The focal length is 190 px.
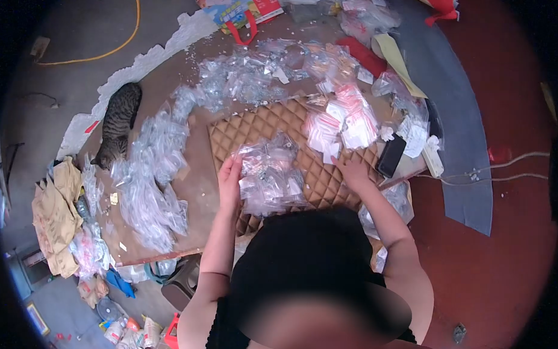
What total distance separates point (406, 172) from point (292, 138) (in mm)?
461

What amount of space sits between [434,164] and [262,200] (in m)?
0.658

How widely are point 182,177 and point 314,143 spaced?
1.732 feet

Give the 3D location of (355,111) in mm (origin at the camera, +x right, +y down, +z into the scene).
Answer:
(260, -217, 567)

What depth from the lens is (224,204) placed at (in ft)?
1.316

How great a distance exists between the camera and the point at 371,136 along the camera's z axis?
0.578 meters

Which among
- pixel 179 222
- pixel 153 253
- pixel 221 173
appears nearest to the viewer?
pixel 221 173

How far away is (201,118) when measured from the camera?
62.8 cm

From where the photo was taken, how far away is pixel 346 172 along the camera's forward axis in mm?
525

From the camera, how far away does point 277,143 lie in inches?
22.57

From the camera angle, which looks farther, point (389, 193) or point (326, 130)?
point (389, 193)

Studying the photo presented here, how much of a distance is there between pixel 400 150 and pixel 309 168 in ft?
1.135

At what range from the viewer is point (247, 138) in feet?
2.059

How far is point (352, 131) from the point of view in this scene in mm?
586

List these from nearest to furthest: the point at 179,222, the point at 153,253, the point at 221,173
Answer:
the point at 221,173
the point at 179,222
the point at 153,253

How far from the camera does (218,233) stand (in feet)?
1.308

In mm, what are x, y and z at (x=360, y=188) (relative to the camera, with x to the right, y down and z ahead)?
(222, 38, 471)

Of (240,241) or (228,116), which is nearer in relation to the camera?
(228,116)

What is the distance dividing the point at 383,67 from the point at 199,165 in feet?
2.637

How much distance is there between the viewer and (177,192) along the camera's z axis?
2.271 feet

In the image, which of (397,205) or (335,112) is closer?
(335,112)

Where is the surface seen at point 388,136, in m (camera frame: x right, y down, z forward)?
(0.387, -0.138, 0.564)

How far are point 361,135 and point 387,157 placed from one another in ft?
0.422
